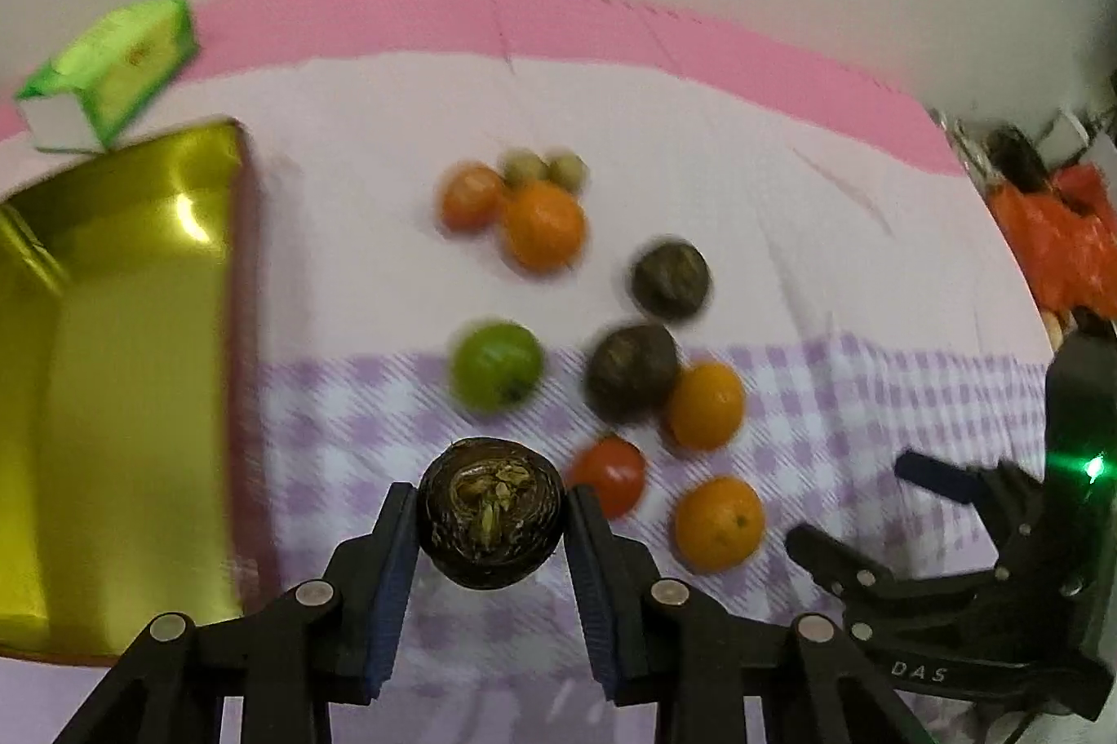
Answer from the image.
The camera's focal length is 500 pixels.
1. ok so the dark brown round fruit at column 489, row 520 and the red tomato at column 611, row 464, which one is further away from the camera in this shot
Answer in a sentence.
Out of the dark brown round fruit at column 489, row 520 and the red tomato at column 611, row 464, the one further from the camera is the red tomato.
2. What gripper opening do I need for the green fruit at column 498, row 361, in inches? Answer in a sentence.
Width-wise, the green fruit at column 498, row 361 comes in at 1.4 inches.
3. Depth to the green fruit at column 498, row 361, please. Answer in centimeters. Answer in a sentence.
The range from the camera to the green fruit at column 498, row 361 is 18.3 centimeters.
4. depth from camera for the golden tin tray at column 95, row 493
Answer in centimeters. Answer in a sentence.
The depth of the golden tin tray at column 95, row 493 is 16.7 centimeters.
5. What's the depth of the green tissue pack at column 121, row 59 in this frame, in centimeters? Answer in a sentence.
The distance from the camera to the green tissue pack at column 121, row 59 is 22.8 centimeters.
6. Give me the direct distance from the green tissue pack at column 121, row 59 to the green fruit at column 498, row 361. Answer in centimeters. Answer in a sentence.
The Euclidean distance from the green tissue pack at column 121, row 59 to the green fruit at column 498, row 361 measures 34.0 centimeters.
